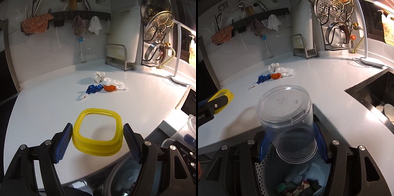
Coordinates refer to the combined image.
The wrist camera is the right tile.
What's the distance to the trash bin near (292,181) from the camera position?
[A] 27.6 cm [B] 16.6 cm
[A]
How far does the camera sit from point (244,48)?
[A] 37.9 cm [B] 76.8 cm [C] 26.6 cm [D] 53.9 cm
[D]
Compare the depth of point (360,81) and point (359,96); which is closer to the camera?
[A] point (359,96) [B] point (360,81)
[A]
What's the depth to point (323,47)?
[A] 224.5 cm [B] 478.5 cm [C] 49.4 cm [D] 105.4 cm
[C]
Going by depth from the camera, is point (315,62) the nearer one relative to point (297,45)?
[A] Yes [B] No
[A]
